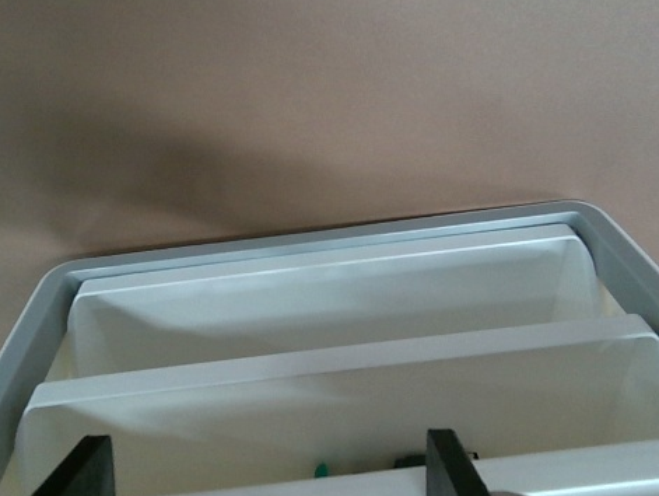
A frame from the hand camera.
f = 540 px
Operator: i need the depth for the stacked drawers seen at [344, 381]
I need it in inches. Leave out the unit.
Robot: 8.5
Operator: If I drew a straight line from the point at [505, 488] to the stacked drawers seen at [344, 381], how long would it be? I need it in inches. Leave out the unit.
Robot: 2.8
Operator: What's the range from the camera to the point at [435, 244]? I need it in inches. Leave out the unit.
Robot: 10.7
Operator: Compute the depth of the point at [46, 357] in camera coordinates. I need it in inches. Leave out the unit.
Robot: 9.3
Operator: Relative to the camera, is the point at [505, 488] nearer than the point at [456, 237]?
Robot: yep
